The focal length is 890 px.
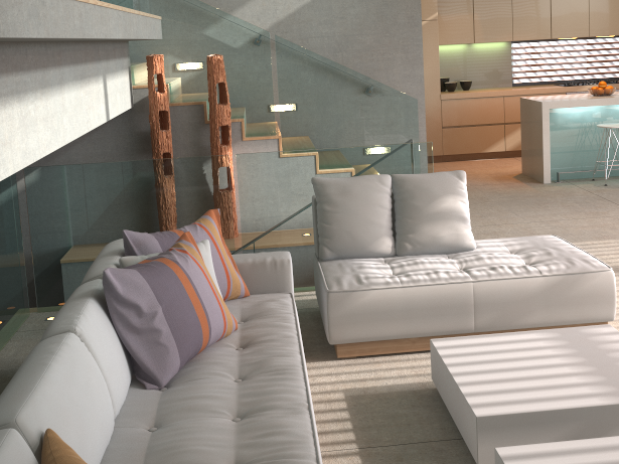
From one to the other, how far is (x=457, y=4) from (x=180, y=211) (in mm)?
6736

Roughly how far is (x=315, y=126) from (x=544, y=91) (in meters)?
4.67

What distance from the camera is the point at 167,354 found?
3.64 meters

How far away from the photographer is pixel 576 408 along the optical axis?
3.49 metres

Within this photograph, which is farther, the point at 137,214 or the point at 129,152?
the point at 129,152

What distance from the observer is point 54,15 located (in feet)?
11.6

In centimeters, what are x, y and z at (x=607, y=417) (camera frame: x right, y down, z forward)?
(116, 72, 351)

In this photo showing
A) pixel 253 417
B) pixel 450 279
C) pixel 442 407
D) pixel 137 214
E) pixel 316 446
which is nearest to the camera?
pixel 316 446

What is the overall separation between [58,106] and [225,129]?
3.02m

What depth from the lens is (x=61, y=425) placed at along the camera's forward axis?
266 cm

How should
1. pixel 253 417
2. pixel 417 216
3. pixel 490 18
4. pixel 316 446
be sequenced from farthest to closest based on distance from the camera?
pixel 490 18
pixel 417 216
pixel 253 417
pixel 316 446

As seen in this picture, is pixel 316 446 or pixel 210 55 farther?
pixel 210 55

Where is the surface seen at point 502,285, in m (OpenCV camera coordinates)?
(1.04, 0.28, 4.78)

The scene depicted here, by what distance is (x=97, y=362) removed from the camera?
3.23m

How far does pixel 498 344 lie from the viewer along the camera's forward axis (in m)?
4.21

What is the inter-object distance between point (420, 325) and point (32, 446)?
8.75 ft

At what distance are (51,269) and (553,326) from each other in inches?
128

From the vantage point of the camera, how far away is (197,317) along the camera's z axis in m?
3.79

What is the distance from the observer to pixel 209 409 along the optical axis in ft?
10.9

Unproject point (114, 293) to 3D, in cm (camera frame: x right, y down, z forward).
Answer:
(-77, 24, 358)

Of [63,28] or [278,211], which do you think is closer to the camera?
[63,28]

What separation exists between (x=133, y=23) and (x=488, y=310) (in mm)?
2993

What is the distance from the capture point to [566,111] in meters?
9.68
